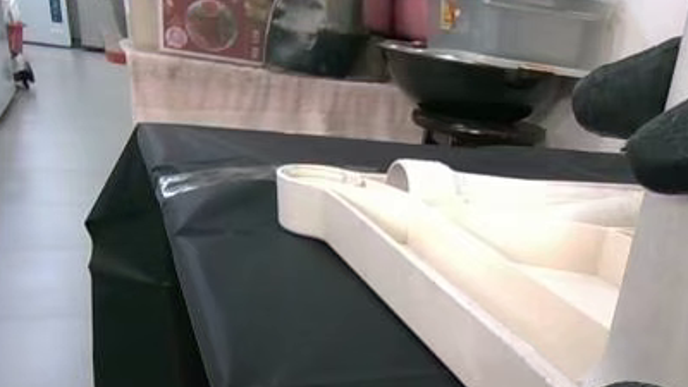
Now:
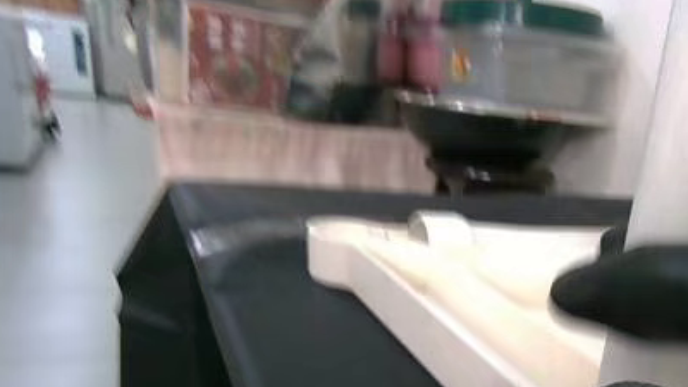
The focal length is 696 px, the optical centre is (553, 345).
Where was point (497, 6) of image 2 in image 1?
out of view
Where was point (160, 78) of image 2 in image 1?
[134, 21]
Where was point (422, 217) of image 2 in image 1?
[401, 162]
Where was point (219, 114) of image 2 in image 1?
[196, 61]
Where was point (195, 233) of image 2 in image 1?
[161, 175]
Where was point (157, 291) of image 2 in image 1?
[128, 243]
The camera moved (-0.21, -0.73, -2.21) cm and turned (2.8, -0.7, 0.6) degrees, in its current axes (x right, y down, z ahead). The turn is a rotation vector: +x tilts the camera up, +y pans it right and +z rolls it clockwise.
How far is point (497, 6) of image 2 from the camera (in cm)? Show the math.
Same point in image 1: out of view, so can't triangulate
Estimated depth ≈ 105.6 cm
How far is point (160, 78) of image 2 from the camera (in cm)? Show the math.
Same point in image 1: (134, 21)
Lens distortion: small
Corrected for the turn = (134, 21) rotated by (-2.8, 0.7, -0.6) degrees = (151, 68)
Disparity in y = 68 - 78 = -10 px
Pixels from centre = 68 - 345 = -277 px
Depth = (focal length × move down - pixels from centre × move ahead) / disparity = (696 × (-0.73) - (-277) × (-2.21)) / (-10) = (-508.08 - 612.17) / (-10) = -1120.25 / (-10) = 112.0 cm
